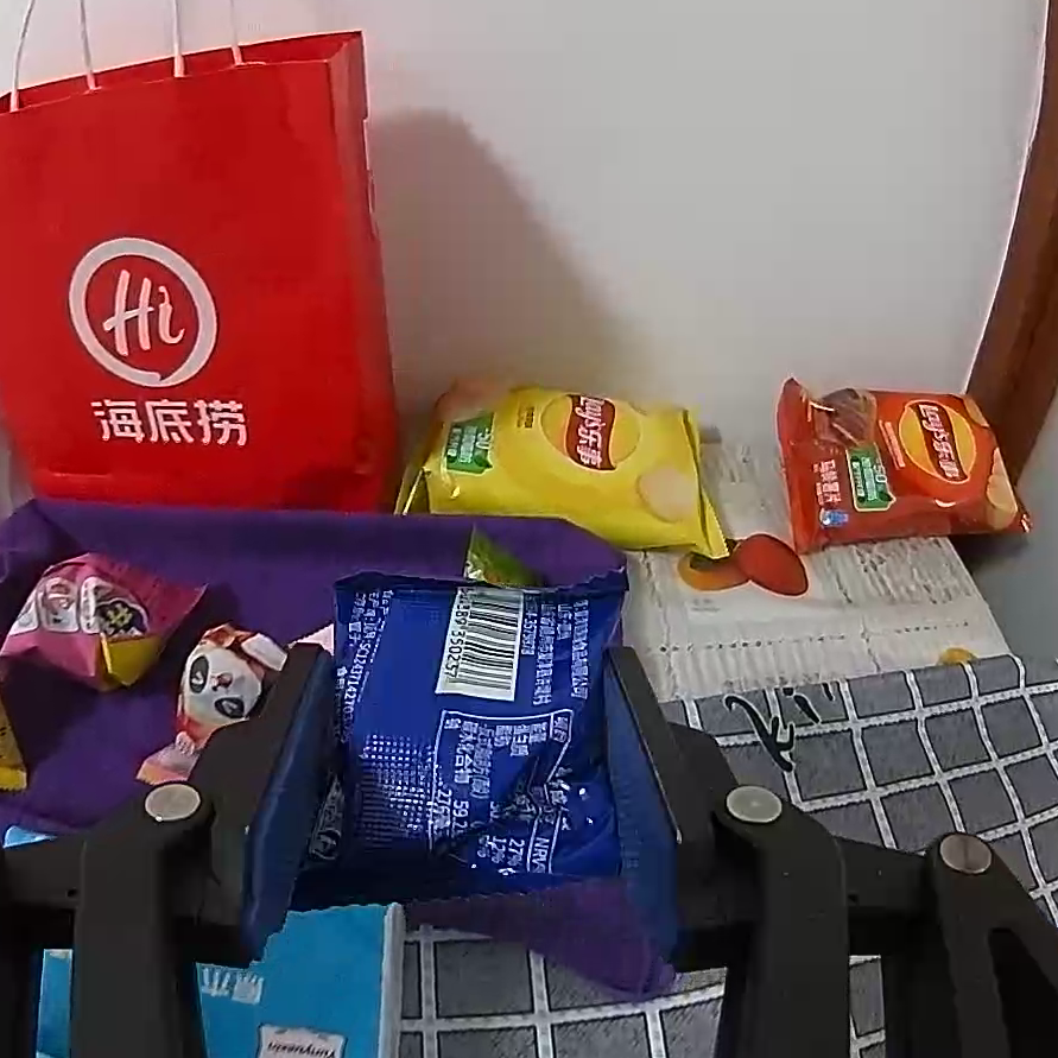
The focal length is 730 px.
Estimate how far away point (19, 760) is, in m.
0.29
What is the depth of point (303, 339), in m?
0.34
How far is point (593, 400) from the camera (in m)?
0.46
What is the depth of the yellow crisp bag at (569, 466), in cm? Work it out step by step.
True size ~ 16.7 cm
Opposite edges: (425, 445), (705, 487)
Size in the image = sqrt((705 - 425)**2 + (487 - 445)**2) = 283 px
Depth = focal length * true size / size in the image = 730 * 16.7 / 283 = 43.1 cm
